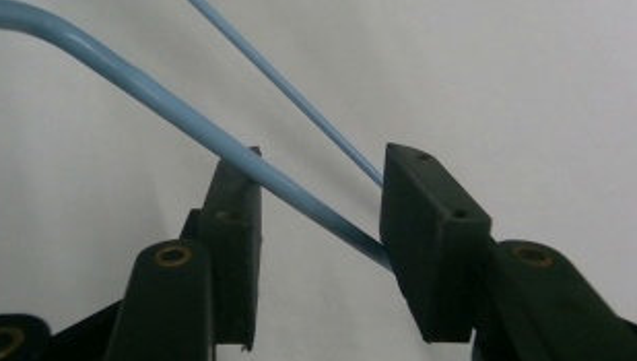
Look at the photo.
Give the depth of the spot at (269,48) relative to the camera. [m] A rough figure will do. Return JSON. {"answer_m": 0.19}
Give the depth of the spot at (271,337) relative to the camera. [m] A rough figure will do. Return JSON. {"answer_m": 0.16}
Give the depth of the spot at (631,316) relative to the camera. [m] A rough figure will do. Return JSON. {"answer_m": 0.22}
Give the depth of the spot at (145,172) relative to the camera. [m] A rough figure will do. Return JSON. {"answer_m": 0.16}
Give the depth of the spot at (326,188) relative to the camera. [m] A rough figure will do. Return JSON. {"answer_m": 0.18}
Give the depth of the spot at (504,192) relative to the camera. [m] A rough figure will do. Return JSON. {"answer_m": 0.21}
